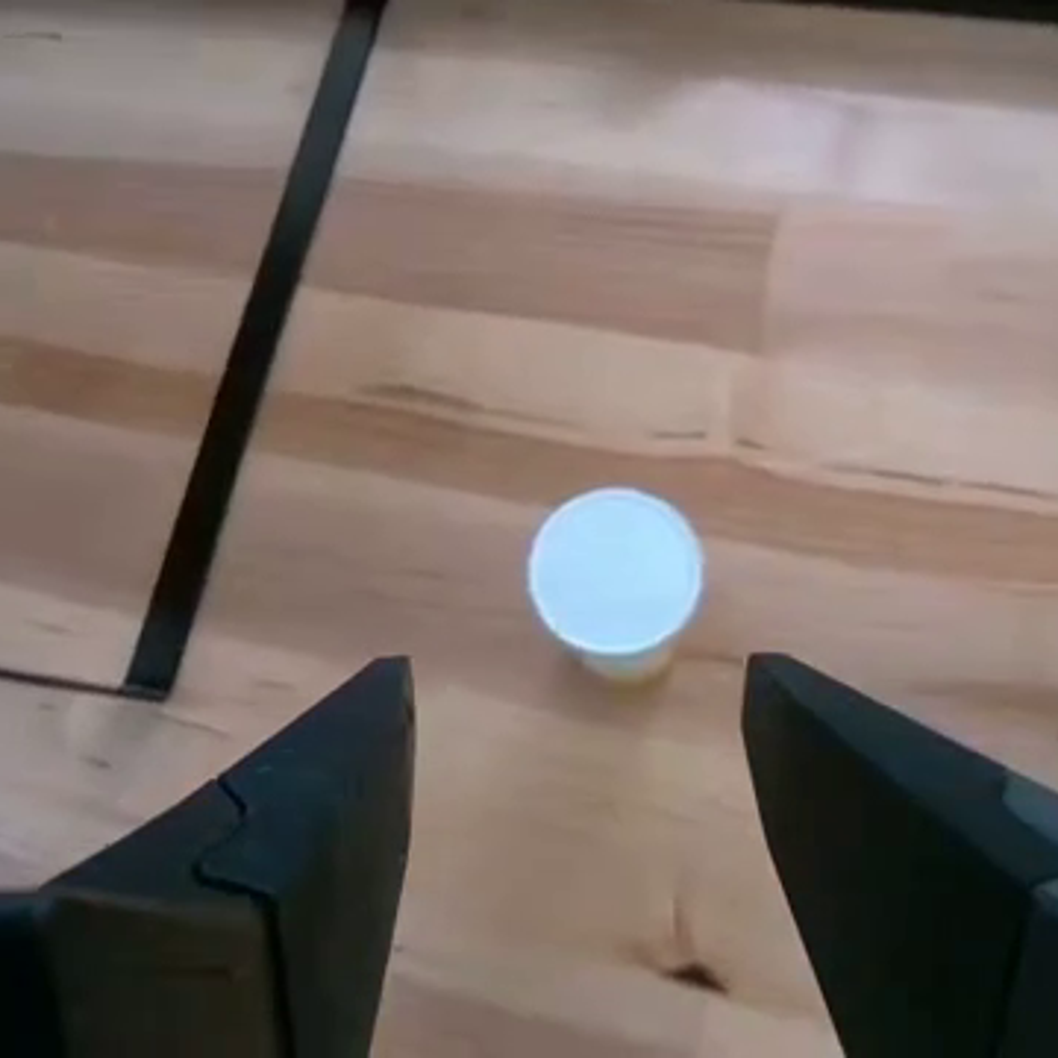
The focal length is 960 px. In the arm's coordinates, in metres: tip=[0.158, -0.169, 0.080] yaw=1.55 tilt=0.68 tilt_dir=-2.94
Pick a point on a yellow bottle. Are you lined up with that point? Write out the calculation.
Yellow bottle: at (615, 577)
Where the gripper would land if it went straight down: (635, 751)
Gap right in the picture ≈ 0.001 m
Gap up in the picture ≈ 0.021 m
Picture right, in the arm's axes = (cos(yaw), sin(yaw)) = (cos(1.55), sin(1.55)) = (0.021, 1.000)
Picture up, in the arm's axes = (-sin(yaw), cos(yaw)) = (-1.000, 0.021)
Move = gap right * picture right + gap up * picture up = 0.001 * (0.021, 1.000) + 0.021 * (-1.000, 0.021) = (-0.021, 0.001) m
New position = tip + move = (0.158, -0.169) + (-0.021, 0.001) = (0.137, -0.168) m
Length of the move = sqrt((-0.021)^2 + 0.001^2) = 0.021 m
Lined up (within 0.02 m)? 0.021 >= 0.02, so no
